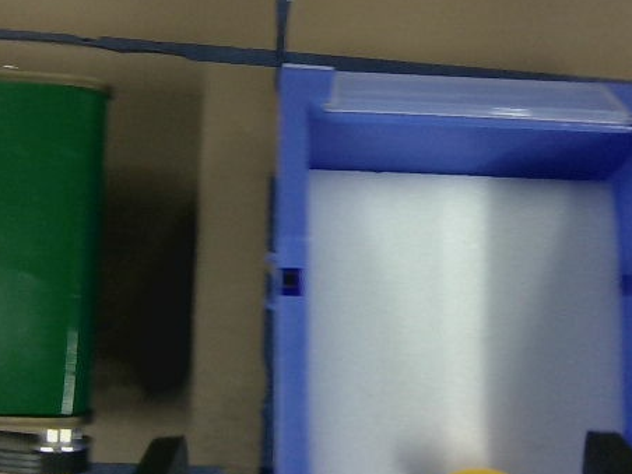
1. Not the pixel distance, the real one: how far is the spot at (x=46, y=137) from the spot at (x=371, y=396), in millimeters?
203 mm
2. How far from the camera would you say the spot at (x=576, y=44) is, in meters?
0.387 m
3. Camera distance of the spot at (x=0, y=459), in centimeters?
29.4 cm
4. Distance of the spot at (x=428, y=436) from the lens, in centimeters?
34.0 cm
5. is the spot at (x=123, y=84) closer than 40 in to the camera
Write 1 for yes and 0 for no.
1
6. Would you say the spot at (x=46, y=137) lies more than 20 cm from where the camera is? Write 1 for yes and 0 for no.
1
